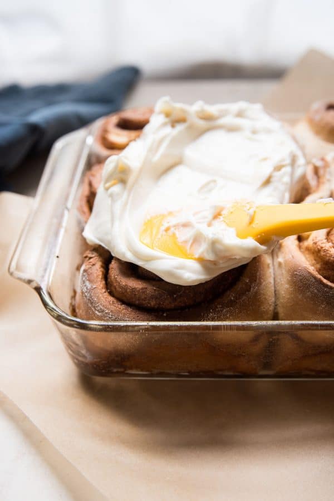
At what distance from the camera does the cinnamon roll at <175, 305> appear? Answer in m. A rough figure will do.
0.38m
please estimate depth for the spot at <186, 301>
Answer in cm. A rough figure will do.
38cm
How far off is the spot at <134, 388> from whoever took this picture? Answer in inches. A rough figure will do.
16in
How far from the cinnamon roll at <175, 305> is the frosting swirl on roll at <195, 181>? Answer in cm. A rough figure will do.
7cm
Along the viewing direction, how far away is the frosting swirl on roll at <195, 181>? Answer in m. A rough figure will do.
0.42m
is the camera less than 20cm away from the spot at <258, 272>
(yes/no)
no
